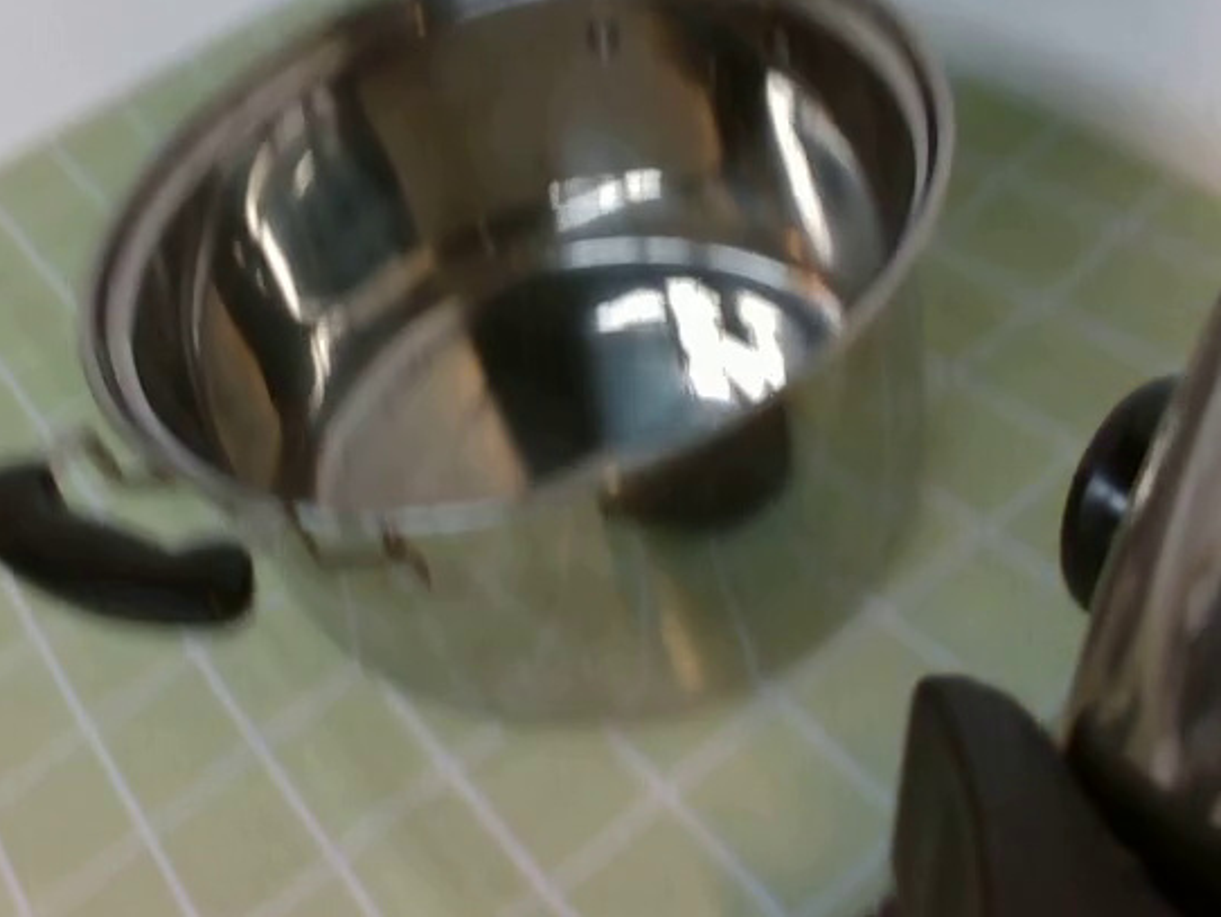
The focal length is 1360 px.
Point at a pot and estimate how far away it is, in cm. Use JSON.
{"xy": [512, 298], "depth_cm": 50.2}
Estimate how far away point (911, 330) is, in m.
0.339
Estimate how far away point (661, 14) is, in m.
0.453
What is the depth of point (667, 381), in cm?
45.9
